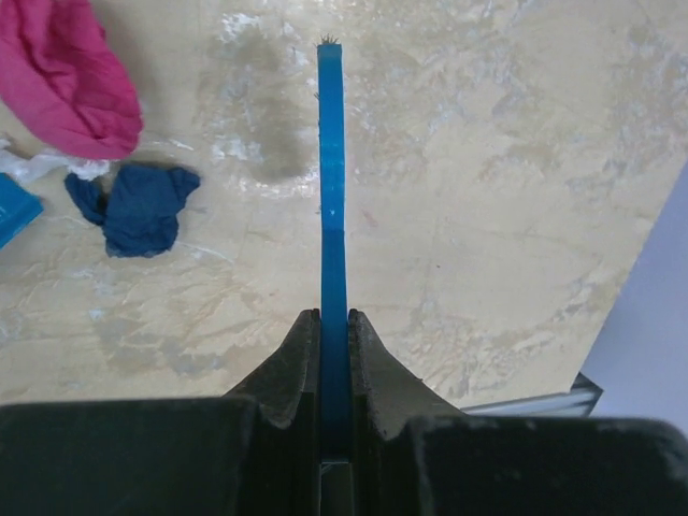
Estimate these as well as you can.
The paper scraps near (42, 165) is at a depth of 22.2 cm.
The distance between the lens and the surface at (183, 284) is 27.9 cm.
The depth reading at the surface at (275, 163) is 26.5 cm.
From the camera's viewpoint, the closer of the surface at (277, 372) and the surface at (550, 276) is the surface at (277, 372).
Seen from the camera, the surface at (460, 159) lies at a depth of 30.9 cm.
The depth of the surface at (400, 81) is 26.9 cm.
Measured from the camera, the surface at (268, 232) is 28.4 cm away.
